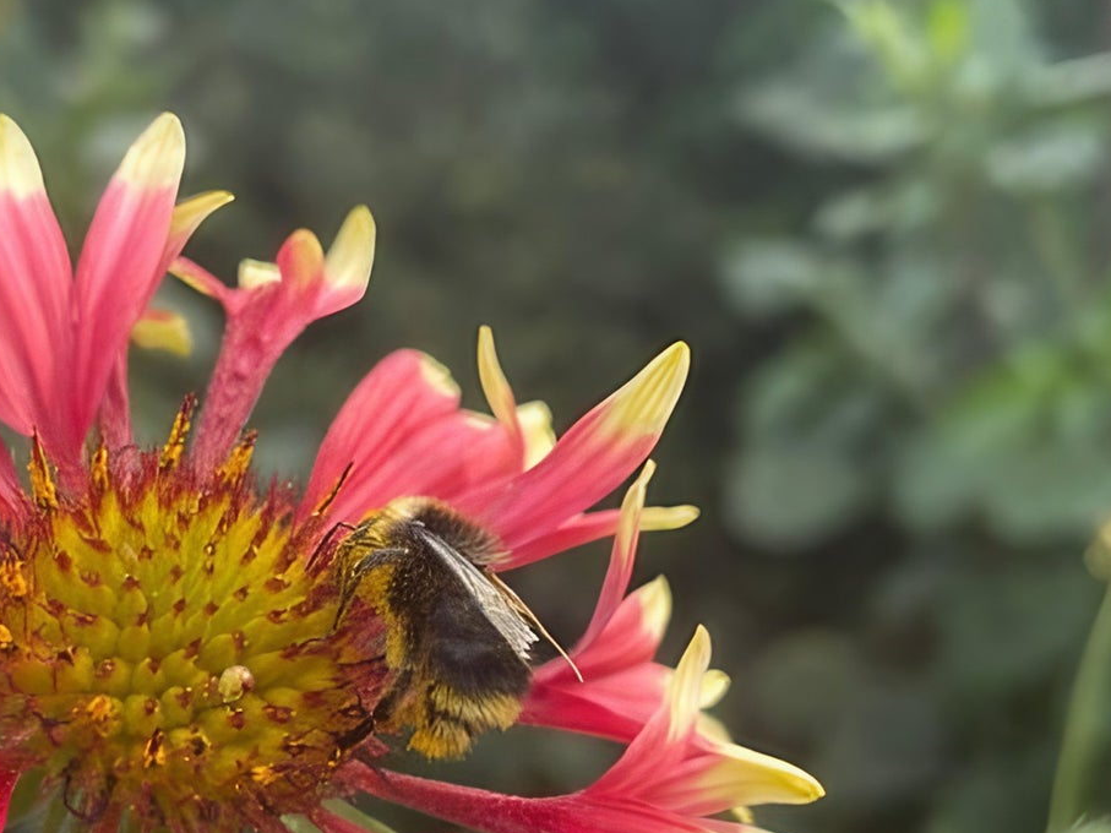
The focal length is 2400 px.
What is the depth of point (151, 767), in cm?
14.1
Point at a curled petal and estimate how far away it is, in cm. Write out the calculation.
Pixel: (273, 320)
Edges: (195, 467), (357, 207)
Span in the image = √((357 - 195)² + (467 - 207)²) = 306 px
True span ≈ 2.0 cm
Distance = focal length × true span / span in the image = 2400 × 2.0 / 306 = 15.7 cm
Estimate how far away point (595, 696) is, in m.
0.146
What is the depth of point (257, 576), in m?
0.167
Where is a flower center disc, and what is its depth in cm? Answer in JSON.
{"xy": [170, 643], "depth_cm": 15.7}
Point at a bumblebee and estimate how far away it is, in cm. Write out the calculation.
Pixel: (440, 624)
Edges: (398, 499), (477, 734)
Span in the image = √((477 - 398)² + (734 - 499)²) = 248 px
True span ≈ 1.4 cm
Distance = focal length × true span / span in the image = 2400 × 1.4 / 248 = 13.5 cm
